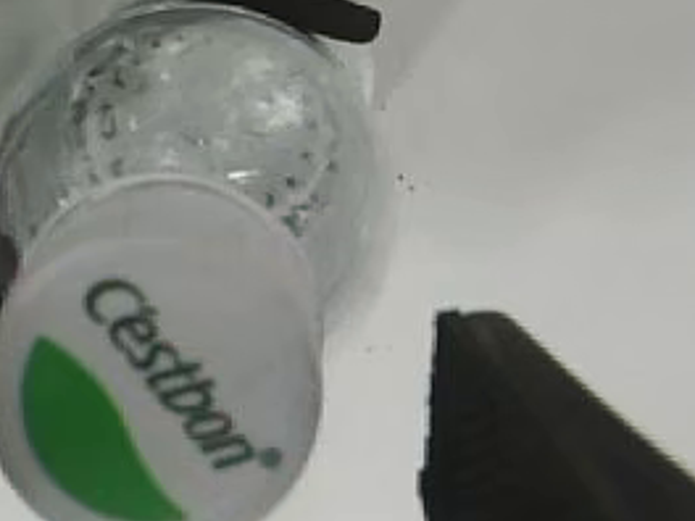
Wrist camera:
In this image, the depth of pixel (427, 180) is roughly 0.284 metres.
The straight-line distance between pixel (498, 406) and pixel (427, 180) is 0.184 metres.
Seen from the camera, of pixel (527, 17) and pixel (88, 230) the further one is pixel (527, 17).
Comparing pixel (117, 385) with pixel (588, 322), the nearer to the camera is pixel (117, 385).
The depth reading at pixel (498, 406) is 0.102 metres.
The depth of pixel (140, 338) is 0.108 metres.
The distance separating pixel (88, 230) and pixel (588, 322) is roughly 0.199 metres.
